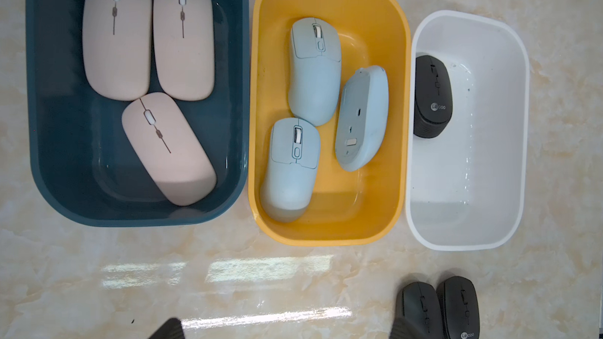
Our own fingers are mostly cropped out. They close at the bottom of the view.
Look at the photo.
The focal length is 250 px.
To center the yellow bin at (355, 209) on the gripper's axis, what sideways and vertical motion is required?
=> Go 0.083 m to the right and 0.072 m down.
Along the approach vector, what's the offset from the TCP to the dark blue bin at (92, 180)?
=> Approx. 0.163 m.
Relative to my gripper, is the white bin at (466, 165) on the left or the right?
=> The answer is right.
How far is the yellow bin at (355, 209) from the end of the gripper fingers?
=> I estimate 0.238 m.
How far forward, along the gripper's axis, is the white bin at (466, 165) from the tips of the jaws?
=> About 0.271 m along the axis.
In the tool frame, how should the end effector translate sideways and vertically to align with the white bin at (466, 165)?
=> The sideways and vertical offset from the gripper's axis to the white bin at (466, 165) is 0.253 m to the right and 0.040 m down.
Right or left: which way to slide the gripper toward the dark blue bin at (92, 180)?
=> For the dark blue bin at (92, 180), it's left.
